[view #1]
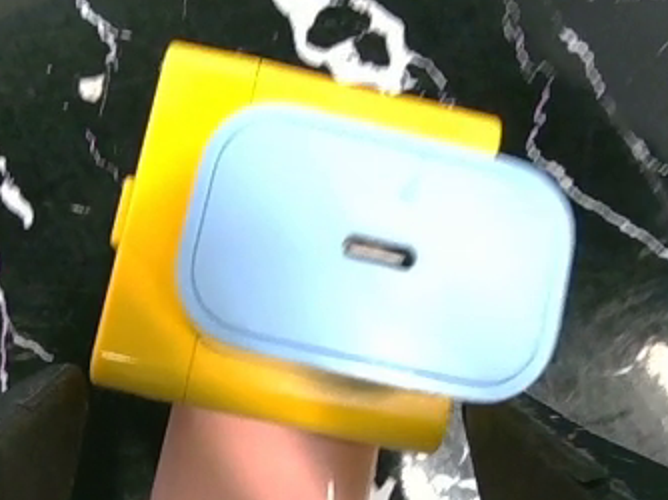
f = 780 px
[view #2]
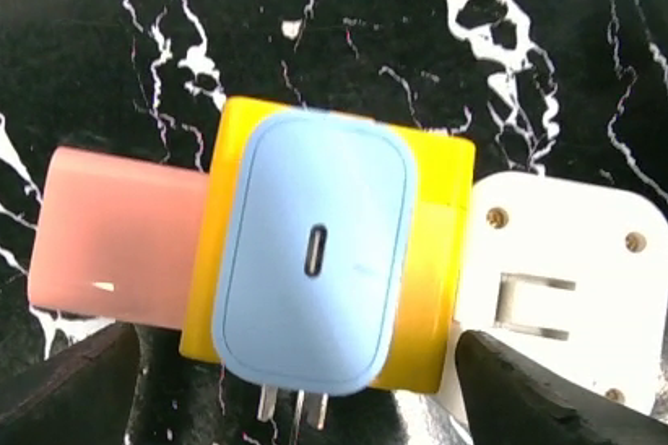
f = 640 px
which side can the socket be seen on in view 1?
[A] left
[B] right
[A]
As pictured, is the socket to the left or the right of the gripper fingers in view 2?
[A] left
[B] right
[B]
